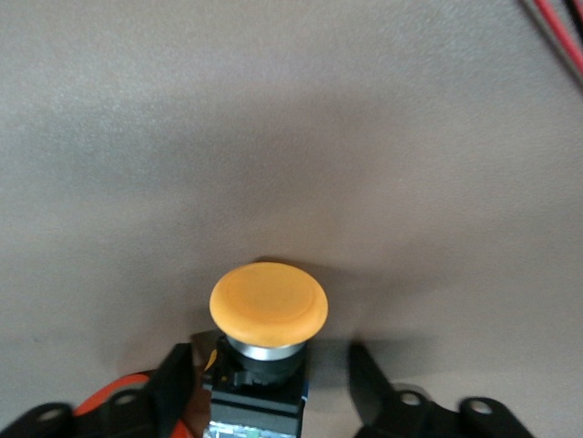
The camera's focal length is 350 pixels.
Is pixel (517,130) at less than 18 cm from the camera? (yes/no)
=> yes
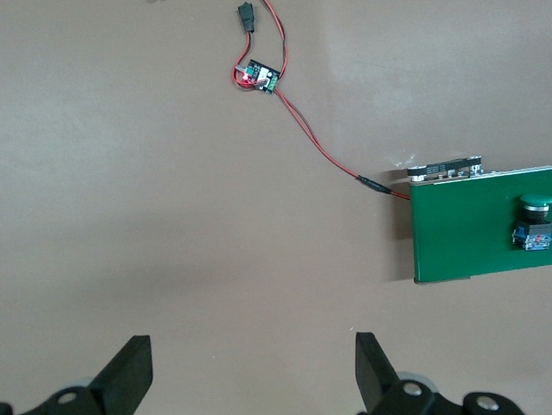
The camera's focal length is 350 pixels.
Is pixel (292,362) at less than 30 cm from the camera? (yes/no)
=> no
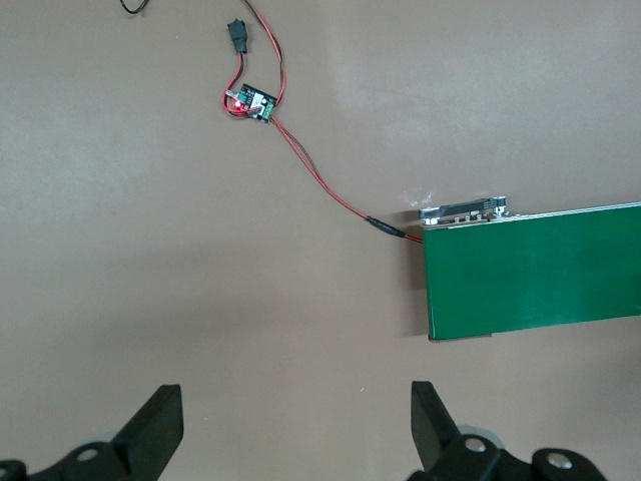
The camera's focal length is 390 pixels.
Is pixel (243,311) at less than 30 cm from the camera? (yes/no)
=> no
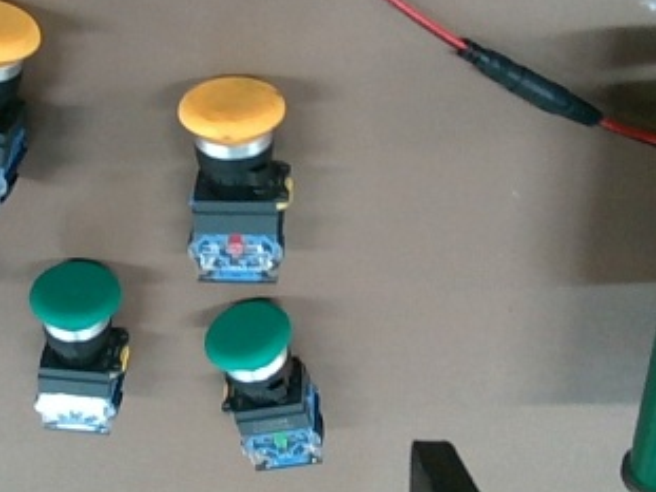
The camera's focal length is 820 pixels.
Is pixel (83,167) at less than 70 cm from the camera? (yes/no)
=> yes
